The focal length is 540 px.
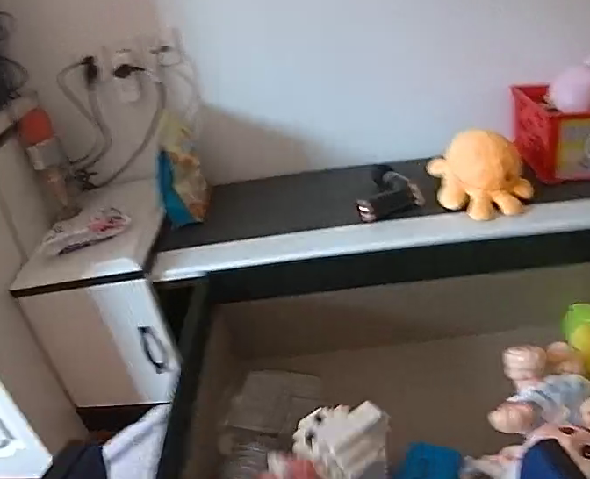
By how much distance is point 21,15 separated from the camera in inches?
41.62

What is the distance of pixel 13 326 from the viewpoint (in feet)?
3.16

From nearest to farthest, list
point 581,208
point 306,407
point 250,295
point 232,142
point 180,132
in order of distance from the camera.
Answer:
point 306,407 < point 250,295 < point 581,208 < point 180,132 < point 232,142

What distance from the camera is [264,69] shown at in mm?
1144

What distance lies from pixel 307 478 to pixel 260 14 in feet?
3.55

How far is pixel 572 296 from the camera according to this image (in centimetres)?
24.3

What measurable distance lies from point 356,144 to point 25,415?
3.046 feet

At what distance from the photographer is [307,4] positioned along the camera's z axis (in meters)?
1.08

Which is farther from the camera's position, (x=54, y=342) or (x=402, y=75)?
(x=402, y=75)

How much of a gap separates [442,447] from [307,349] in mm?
88

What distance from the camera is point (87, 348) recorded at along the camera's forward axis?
1.04m

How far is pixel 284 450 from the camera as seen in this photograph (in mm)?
201

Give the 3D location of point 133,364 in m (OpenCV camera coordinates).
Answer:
(-0.334, 0.252, 1.057)

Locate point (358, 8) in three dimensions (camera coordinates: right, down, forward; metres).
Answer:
(0.132, -0.496, 1.078)

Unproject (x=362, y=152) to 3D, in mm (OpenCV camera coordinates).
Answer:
(154, -204, 1240)

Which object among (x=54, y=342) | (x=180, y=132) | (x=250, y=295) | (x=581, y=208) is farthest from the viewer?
(x=180, y=132)

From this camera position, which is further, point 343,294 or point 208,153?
point 208,153

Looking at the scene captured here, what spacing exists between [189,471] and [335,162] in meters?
1.12

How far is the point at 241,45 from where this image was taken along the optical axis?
1118 millimetres

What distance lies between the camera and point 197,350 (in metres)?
0.22

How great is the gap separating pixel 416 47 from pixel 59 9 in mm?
797

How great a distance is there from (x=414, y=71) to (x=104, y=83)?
69.0 centimetres

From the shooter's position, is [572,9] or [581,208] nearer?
[581,208]
